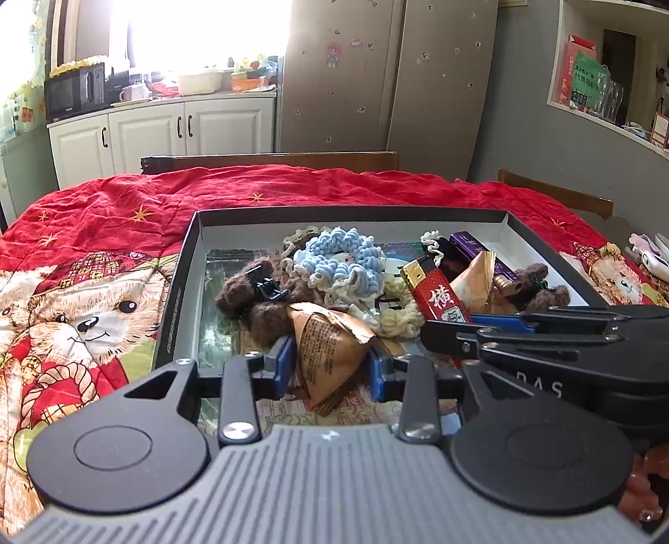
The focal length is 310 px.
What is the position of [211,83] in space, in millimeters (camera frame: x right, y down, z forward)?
(-632, -964, 1351)

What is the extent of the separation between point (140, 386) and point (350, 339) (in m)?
0.093

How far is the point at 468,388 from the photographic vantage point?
0.263 feet

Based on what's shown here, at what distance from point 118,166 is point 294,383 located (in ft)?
5.815

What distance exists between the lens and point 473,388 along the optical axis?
0.254 ft

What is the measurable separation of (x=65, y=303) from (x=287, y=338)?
201 mm

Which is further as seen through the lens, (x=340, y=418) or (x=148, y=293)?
(x=148, y=293)

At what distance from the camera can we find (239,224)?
247 millimetres

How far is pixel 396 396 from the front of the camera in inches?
3.94

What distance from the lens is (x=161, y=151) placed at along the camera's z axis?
1387 millimetres

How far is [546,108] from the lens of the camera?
0.924 metres

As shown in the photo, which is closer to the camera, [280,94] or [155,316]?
[155,316]

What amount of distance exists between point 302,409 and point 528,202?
1.671 ft

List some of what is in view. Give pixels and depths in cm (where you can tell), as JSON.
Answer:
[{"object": "blue crochet scrunchie", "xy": [343, 262]}, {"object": "brown snack packet", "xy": [330, 350], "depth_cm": 14.2}]

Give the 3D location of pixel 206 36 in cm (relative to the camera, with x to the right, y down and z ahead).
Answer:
(-76.9, -141.2, 141.7)

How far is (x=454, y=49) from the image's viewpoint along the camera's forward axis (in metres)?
1.030

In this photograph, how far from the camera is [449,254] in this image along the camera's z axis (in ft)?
0.798

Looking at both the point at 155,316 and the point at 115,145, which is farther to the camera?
the point at 115,145
